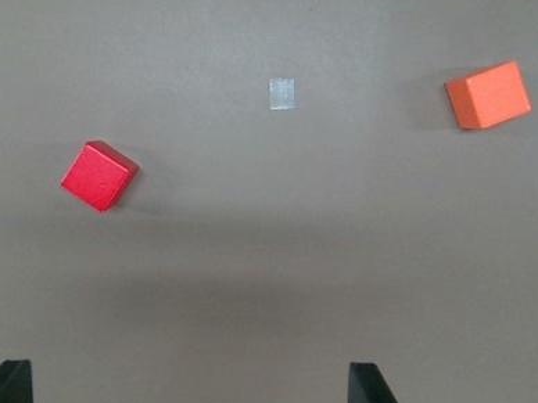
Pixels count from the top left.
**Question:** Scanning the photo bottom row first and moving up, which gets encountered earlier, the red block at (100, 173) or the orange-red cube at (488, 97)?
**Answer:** the red block

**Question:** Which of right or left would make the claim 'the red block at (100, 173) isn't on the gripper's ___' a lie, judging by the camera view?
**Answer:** left

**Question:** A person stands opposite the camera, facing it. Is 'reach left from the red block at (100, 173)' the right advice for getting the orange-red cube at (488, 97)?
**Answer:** yes

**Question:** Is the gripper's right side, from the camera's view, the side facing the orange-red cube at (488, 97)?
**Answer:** yes

